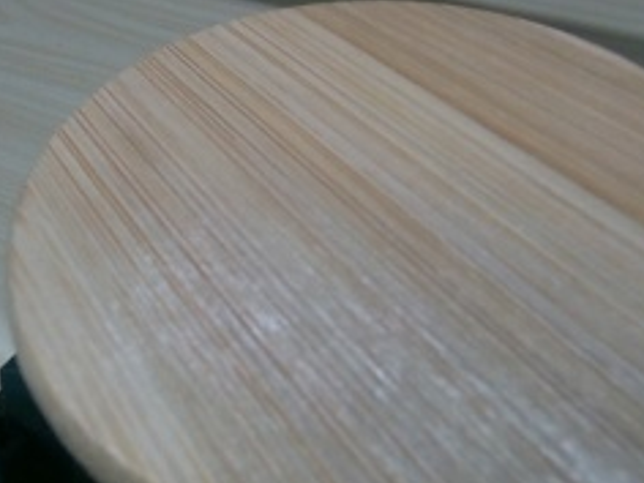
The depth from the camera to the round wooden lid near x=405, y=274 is 0.06 m.
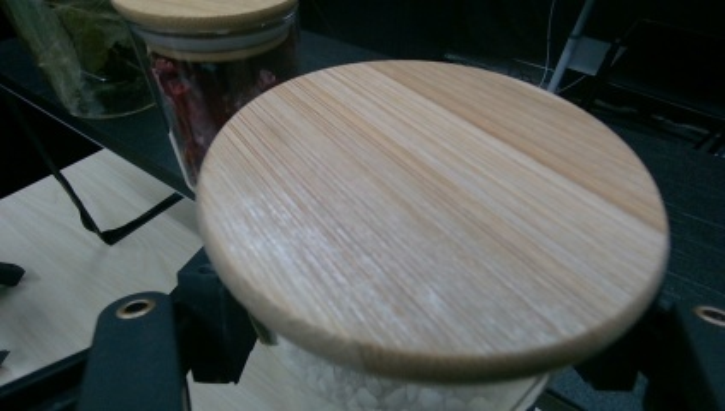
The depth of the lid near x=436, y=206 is 0.07 m.
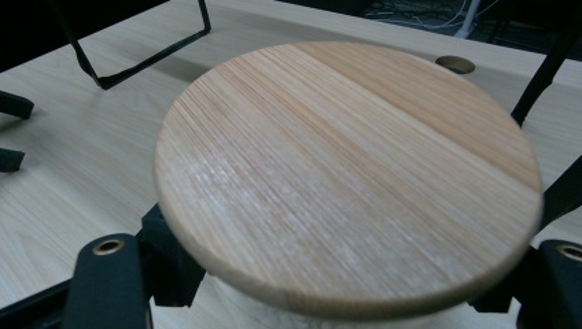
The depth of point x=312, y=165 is 0.07 m.
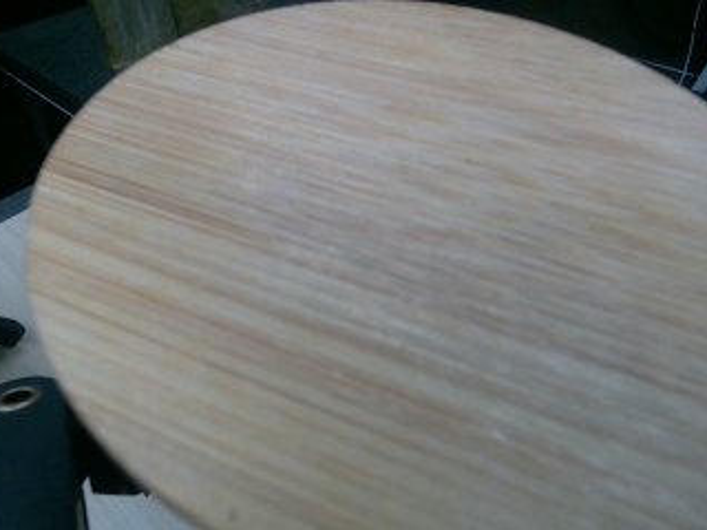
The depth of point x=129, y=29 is 0.15 m.
